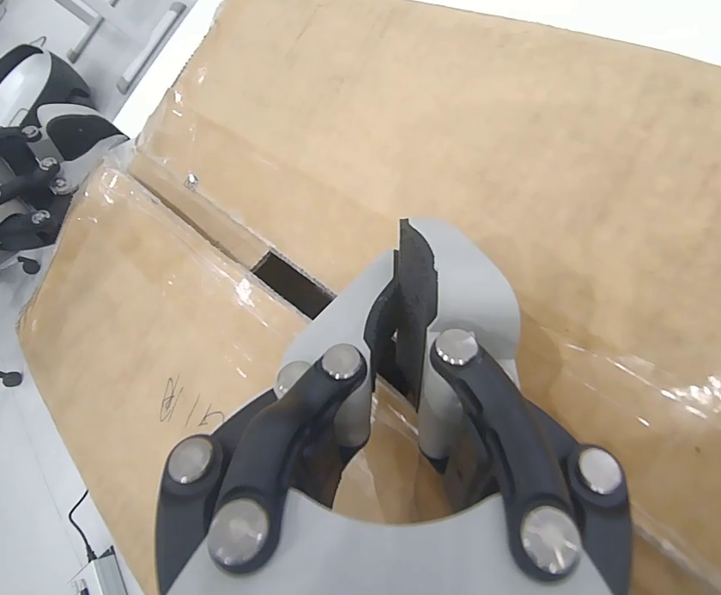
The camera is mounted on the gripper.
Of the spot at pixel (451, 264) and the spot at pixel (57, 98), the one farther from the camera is the spot at pixel (57, 98).
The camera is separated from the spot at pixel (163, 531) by 6.9 centimetres.
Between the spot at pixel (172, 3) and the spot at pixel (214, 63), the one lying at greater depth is the spot at pixel (172, 3).
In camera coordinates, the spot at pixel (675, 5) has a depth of 24.1 centimetres.
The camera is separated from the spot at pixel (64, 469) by 140.5 centimetres.
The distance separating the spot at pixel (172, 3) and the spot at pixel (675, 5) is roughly 225.2 centimetres.
